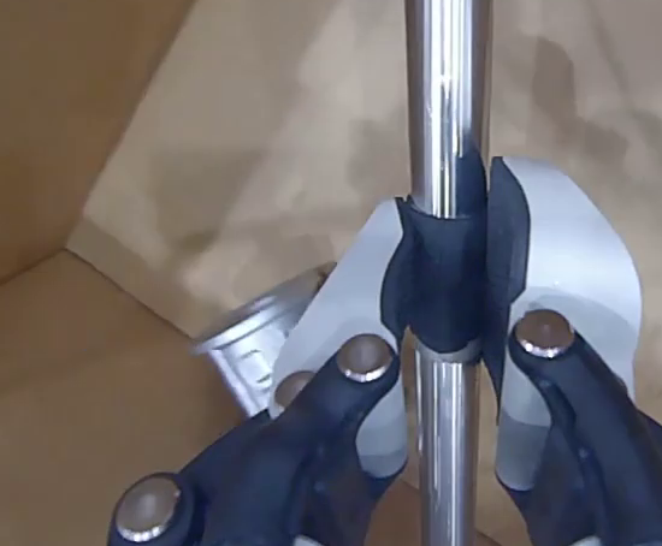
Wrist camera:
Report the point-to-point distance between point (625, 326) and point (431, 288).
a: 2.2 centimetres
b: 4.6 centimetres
b: 4.6 centimetres
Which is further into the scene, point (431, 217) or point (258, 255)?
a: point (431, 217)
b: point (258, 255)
b: point (258, 255)
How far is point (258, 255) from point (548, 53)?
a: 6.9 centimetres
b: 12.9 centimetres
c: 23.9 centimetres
b: 12.9 centimetres
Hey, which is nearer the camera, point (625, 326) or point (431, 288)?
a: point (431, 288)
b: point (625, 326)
b: point (625, 326)
